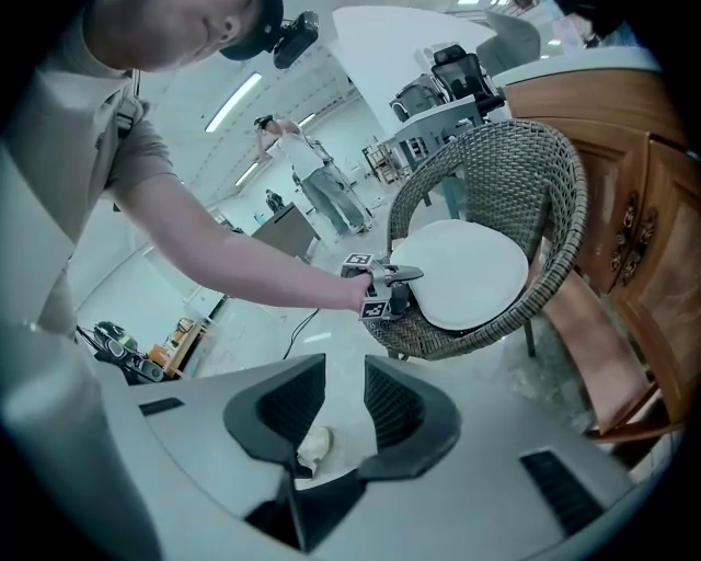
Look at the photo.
Input: Estimate depth: the surface at <340, 247>.
Output: Depth: 2.01 m.
Input: what is distance of the surface at <298, 309> to the camera
Output: It's roughly 1.52 m from the lens.
Input: Determine whether the surface at <234, 203> is located at a distance greater than 2 m from the camera.
Output: yep
Input: From this vantage point, how far off is the surface at <380, 307>?
Output: Roughly 0.33 m from the viewpoint.
Input: What's the range from the camera to the surface at <238, 207>?
Output: It's roughly 5.20 m from the lens.
Input: Does the surface at <483, 202> or the surface at <309, 233> sit farther from the camera?
Output: I think the surface at <309, 233>.
Input: distance the surface at <238, 207> and the surface at <234, 203>
Output: The distance is about 0.21 m.
